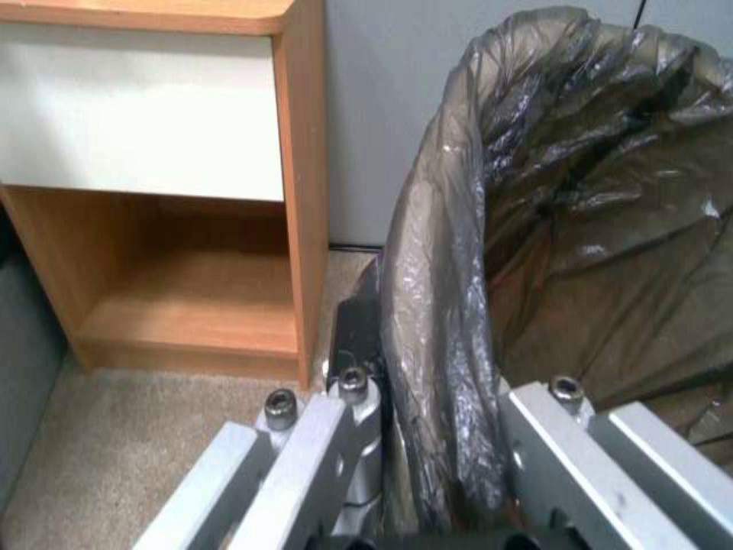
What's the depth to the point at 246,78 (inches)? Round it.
15
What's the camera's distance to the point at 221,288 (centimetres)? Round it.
69
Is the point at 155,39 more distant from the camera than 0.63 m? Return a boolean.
false
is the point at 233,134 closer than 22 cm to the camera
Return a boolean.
false
